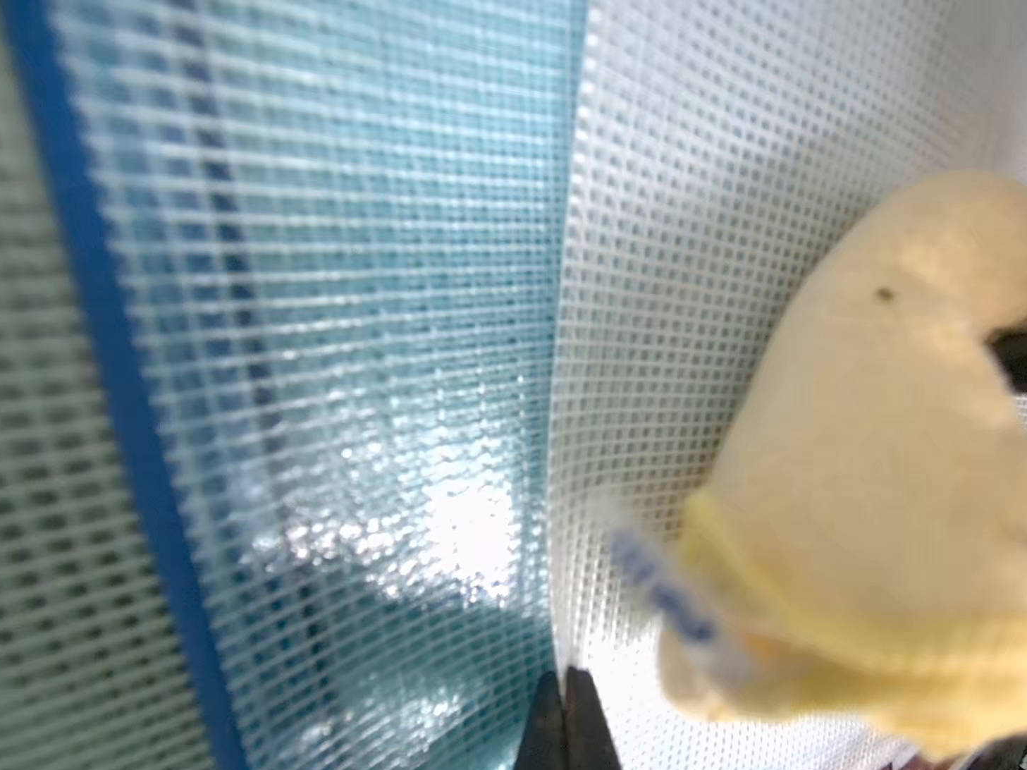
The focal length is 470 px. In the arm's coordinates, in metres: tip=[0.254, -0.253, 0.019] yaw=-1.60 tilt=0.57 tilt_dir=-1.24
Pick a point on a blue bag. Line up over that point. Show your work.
Blue bag: pixel (366, 255)
Where the gripper would land: (559, 683)
Gap right in the picture ≈ -0.029 m
Gap up in the picture ≈ 0.077 m
Picture right, in the arm's axes = (cos(yaw), sin(yaw)) = (cos(-1.60), sin(-1.60)) = (-0.029, -1.000)
Picture up, in the arm's axes = (-sin(yaw), cos(yaw)) = (1.000, -0.029)
Move = gap right × picture right + gap up × picture up = -0.029 × (-0.029, -1.000) + 0.077 × (1.000, -0.029) = (0.078, 0.027) m
Target = tip + move = (0.254, -0.253) + (0.078, 0.027) = (0.332, -0.226) m
Length of the move = √(0.078² + 0.027²) = 0.083 m
Lined up before moving (within 0.02 m)? 0.083 ≥ 0.02, so no
